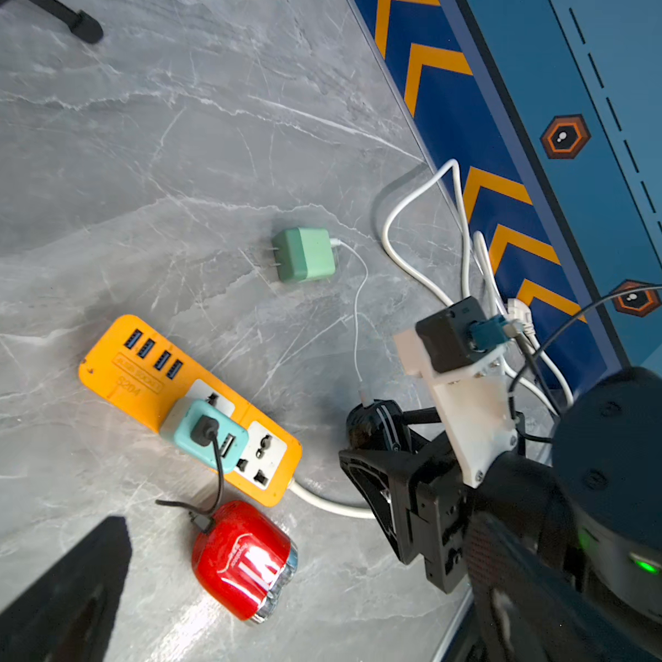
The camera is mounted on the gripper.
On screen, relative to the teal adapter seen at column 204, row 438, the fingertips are lower.
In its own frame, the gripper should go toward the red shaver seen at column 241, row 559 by 4 cm left and 15 cm down.
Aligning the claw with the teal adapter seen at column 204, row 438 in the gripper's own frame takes 5 cm left and 4 cm down.
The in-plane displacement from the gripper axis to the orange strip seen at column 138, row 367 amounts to 10 cm left and 4 cm down.
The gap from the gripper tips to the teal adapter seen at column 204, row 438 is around 10 cm.
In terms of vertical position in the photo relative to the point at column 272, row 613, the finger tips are further up.
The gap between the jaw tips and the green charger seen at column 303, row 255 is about 25 cm.
